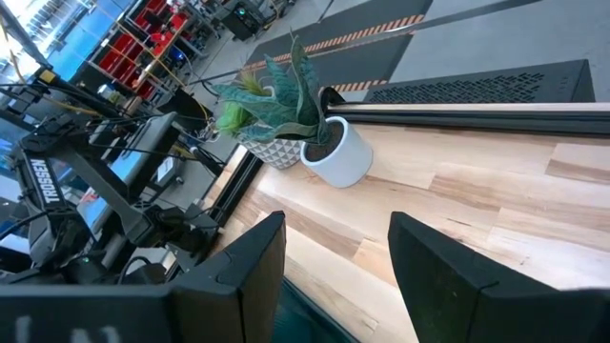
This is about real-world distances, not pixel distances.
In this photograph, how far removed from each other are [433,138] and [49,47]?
17.104ft

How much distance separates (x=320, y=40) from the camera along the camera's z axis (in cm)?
281.4

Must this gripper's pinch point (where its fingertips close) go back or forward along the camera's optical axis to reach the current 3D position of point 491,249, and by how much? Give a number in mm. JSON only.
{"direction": "forward", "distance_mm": 210}

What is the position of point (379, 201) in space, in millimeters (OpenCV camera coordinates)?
(104, 40, 450)

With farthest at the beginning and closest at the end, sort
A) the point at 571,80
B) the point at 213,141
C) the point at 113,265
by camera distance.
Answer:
the point at 213,141
the point at 113,265
the point at 571,80

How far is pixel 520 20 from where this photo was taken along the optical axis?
1.44 metres

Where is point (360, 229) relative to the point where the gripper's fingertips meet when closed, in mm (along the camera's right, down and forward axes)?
(65, 61, 338)

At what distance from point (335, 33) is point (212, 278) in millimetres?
2911

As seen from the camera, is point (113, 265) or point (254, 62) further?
point (254, 62)

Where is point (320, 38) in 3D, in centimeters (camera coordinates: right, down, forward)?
(11.6, -124.0, 284.1)

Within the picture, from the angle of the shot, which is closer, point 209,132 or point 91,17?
point 209,132

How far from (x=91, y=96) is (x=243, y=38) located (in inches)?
135.01

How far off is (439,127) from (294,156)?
288 mm

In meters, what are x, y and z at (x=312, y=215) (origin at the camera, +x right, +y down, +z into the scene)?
(0.007, 0.072, 0.532)

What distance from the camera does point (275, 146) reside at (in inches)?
23.97

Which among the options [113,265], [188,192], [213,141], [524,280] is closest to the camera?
[524,280]

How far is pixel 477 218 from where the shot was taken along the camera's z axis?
34.4 centimetres

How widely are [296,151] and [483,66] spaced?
125.7 cm

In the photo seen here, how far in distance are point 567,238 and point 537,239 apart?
23 millimetres

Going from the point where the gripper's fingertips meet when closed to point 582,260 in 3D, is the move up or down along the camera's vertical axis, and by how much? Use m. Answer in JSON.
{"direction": "down", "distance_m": 0.057}

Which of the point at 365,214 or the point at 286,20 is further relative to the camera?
the point at 286,20

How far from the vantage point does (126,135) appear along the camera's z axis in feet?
4.31

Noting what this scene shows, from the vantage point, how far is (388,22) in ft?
7.23

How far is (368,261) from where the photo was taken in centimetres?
41.0

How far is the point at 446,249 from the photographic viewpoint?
0.248 feet

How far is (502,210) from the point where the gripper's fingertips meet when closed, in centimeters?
29.9

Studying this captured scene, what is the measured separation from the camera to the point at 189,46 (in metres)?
4.64
